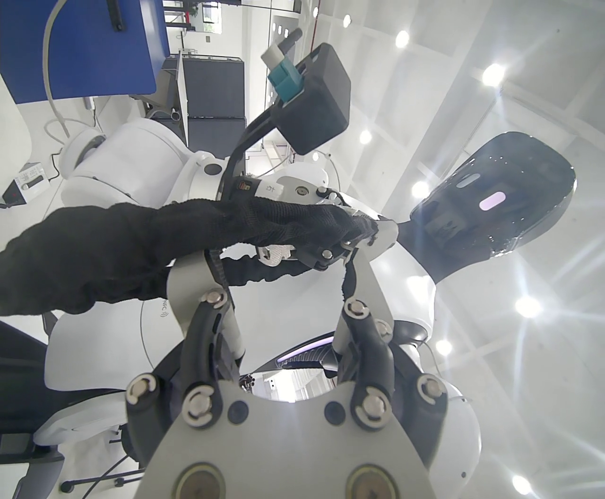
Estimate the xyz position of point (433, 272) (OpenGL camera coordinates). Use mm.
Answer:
(246, -33, -378)

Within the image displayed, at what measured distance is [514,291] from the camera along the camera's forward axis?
2.78m

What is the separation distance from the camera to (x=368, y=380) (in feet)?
0.21

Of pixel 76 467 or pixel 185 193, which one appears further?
pixel 76 467

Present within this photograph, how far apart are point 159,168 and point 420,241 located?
1.262 feet

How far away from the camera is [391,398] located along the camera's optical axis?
0.201ft

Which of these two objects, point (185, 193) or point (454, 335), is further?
point (454, 335)

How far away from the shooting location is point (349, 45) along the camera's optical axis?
480.2 cm

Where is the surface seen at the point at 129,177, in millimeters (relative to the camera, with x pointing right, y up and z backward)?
(-123, 58, -168)

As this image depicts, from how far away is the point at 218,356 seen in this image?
73 millimetres

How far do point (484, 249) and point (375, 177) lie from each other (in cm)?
526.4

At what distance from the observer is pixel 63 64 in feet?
1.47

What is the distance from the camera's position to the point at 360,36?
4.53 metres

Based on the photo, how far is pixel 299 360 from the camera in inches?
12.45

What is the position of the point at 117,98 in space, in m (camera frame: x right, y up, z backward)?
(-1.876, 1.690, -2.317)

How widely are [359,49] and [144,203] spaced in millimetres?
6437

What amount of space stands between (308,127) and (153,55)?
2.422ft

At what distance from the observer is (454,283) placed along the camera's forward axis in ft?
11.95

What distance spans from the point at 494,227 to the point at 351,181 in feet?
18.98

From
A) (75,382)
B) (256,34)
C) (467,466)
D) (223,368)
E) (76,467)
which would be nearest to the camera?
(223,368)

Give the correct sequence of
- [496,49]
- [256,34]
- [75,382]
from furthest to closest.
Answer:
[256,34], [496,49], [75,382]

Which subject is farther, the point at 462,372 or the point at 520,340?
the point at 462,372

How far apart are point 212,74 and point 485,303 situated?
506.4cm
